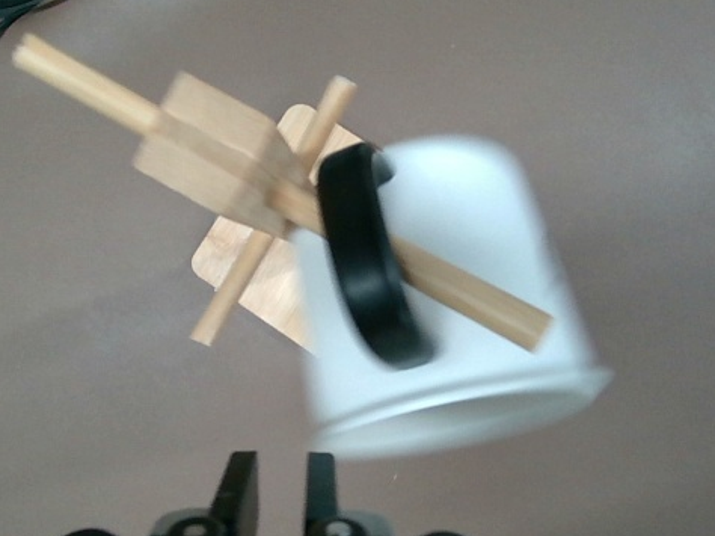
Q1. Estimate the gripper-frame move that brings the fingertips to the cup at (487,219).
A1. right by 61mm, then up by 81mm, then forward by 17mm

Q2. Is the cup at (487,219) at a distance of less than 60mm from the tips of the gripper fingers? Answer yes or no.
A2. no

